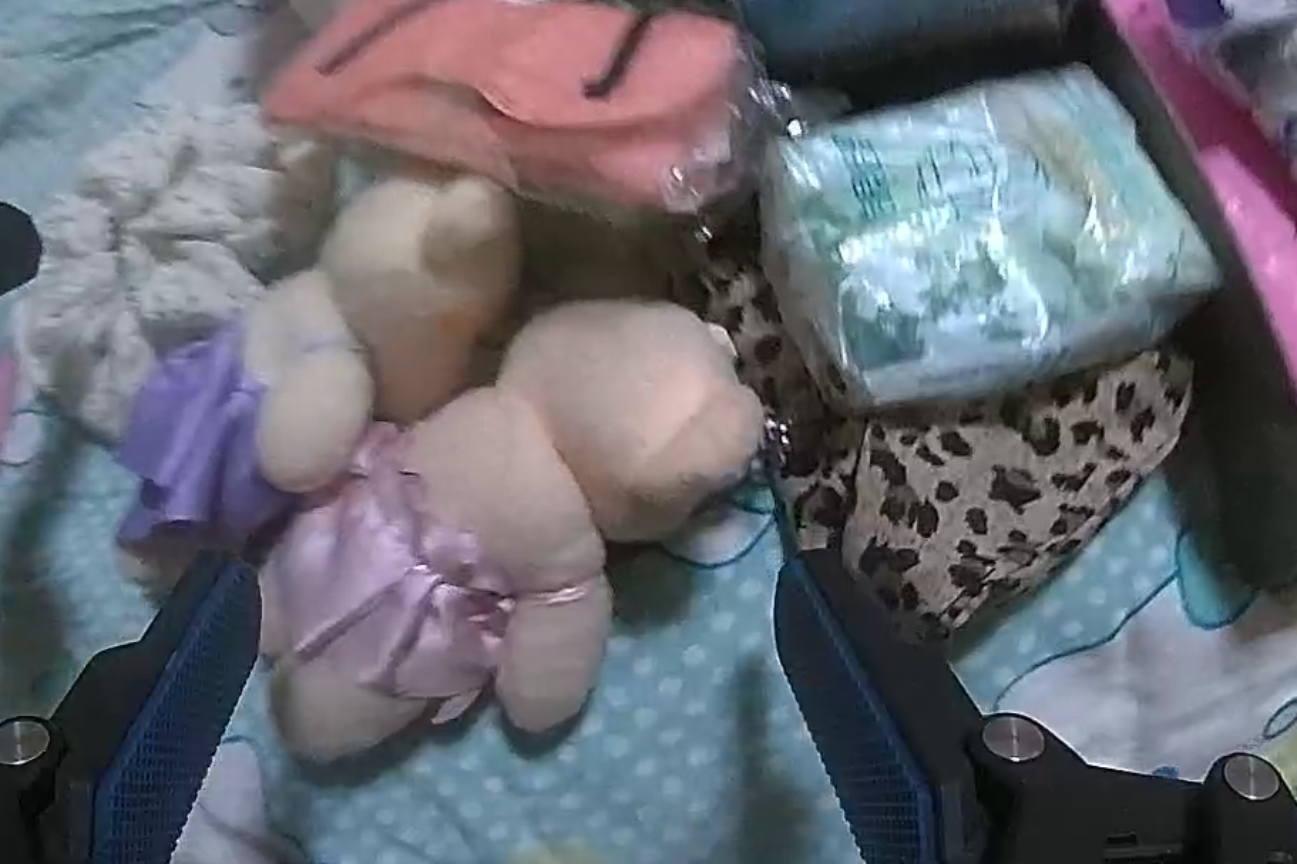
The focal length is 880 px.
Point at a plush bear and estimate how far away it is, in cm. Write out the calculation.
Location: (450, 572)
Endpoints: (361, 440), (610, 614)
Span in pixels = √((610 - 361)² + (614 - 440)²) = 304 px
Physical span ≈ 4.9 cm
Distance = focal length × physical span / span in pixels = 880 × 4.9 / 304 = 14.2 cm
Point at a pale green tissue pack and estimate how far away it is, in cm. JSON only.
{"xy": [987, 238], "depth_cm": 13.0}
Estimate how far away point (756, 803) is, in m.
0.133
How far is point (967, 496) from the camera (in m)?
0.123
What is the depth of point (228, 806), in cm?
15.6
